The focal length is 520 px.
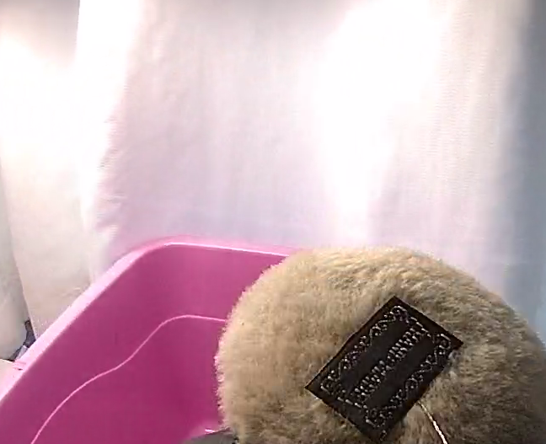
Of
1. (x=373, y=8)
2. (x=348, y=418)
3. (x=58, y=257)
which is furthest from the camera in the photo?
(x=58, y=257)

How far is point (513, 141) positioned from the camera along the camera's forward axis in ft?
0.904

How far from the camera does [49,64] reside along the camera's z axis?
0.447 meters

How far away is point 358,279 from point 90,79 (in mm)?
311

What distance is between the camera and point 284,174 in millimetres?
383

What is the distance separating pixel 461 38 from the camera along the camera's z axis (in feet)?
0.895

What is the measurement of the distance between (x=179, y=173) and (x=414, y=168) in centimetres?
17.5

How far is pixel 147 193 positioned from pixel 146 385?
0.495 ft

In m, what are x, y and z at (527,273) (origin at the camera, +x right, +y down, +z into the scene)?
(0.166, 0.033, 0.309)

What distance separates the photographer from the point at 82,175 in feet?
1.218

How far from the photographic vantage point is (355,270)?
0.102m

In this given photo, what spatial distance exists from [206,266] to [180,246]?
2.6 cm

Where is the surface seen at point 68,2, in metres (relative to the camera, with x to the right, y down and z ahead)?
(-0.199, -0.202, 0.424)

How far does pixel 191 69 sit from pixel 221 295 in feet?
0.573

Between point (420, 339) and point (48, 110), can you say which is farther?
point (48, 110)

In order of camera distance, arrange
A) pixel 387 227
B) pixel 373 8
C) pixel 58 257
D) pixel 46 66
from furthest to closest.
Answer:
pixel 58 257 > pixel 46 66 > pixel 387 227 > pixel 373 8

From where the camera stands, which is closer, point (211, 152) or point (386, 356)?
point (386, 356)

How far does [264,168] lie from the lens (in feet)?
1.264

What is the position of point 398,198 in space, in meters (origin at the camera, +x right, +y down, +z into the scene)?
(0.085, -0.016, 0.343)

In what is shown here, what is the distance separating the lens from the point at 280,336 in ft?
0.313

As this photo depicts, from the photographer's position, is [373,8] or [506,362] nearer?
[506,362]

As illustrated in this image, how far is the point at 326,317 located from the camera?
3.74 inches

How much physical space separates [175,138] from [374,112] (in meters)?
0.147
